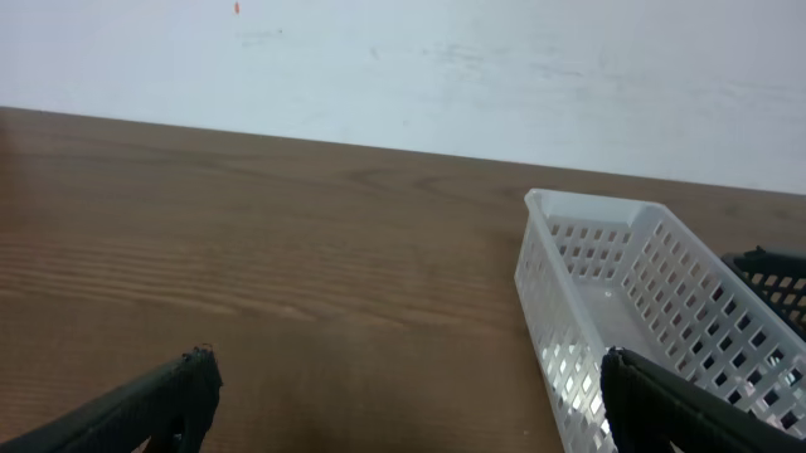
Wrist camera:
Does the white container @ x=630, y=290 appear on the left or right relative to the tool tip? Format: JSON
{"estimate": "right"}
Quick check: fingertips to the white container @ x=630, y=290, along the approach axis, how far, in inches? Format: JSON
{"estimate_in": 9.4}
